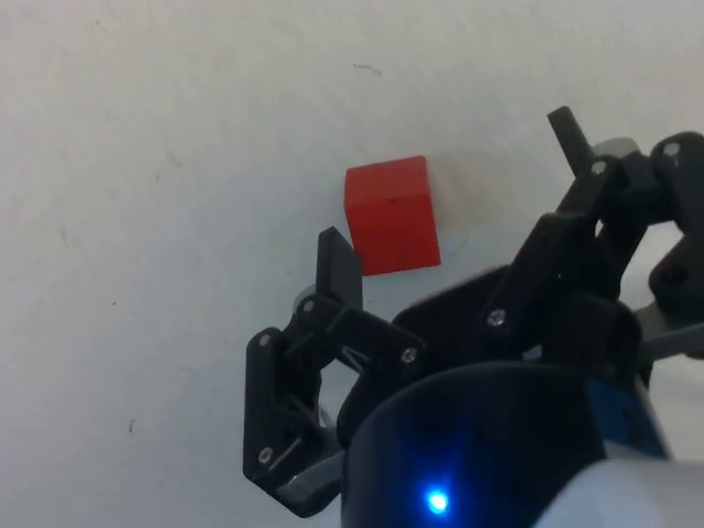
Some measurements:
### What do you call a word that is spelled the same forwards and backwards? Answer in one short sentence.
It is called a palindrome.

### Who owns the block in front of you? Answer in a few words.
I can't tell from the photo.

### Note to self: check how much farther point <109, 507> is from the camera than point <26, 287>. (in inches) Answer in JSON.
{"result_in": 5.0}

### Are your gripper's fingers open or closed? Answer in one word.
Open

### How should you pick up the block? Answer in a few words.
Center it between the fingers, then close gently.

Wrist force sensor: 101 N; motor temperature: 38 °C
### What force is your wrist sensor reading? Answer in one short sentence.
My wrist sensor is reading 101 N.

### What's the camera's distance to the red block at pixel <389, 213>? (in inches) Answer in JSON.
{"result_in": 14.7}

